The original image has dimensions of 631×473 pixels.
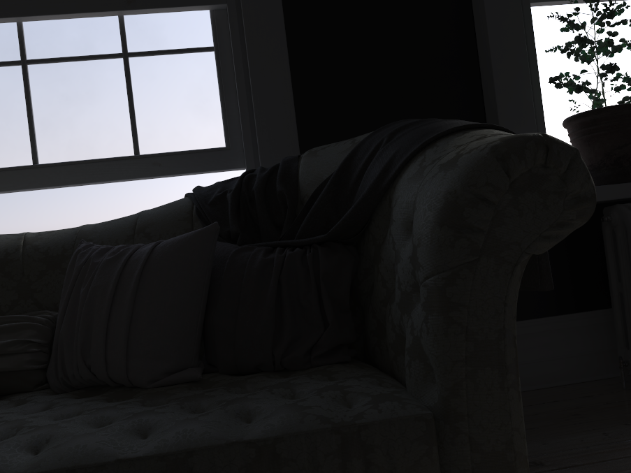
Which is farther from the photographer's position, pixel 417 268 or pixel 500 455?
pixel 417 268

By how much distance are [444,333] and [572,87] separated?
6.71 ft

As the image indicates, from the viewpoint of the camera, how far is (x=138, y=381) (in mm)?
1622

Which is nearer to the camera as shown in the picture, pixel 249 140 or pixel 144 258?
pixel 144 258

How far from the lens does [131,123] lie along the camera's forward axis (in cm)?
274

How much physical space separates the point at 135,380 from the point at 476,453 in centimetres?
90

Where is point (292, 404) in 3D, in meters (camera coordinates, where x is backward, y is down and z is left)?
(-1.28, 0.35, 0.05)

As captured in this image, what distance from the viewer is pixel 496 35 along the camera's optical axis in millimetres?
2876

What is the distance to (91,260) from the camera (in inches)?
72.8

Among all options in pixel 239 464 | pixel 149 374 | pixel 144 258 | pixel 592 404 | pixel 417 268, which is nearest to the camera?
pixel 239 464

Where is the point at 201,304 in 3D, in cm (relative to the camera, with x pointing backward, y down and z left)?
(-176, 19, 32)

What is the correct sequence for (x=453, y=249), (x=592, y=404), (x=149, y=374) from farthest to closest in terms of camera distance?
(x=592, y=404)
(x=149, y=374)
(x=453, y=249)

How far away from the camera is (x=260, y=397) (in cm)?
135

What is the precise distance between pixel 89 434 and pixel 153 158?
1.69m

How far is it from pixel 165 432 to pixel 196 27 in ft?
6.85

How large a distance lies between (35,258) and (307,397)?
1222 mm

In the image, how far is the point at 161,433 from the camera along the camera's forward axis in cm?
121

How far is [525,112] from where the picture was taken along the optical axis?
2875 mm

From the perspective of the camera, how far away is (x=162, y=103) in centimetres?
277

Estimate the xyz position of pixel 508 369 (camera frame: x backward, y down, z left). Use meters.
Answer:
(-1.20, 0.26, -0.38)

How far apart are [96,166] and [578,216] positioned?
6.87 ft

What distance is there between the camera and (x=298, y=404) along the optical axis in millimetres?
1275

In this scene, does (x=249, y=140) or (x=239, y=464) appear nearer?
(x=239, y=464)
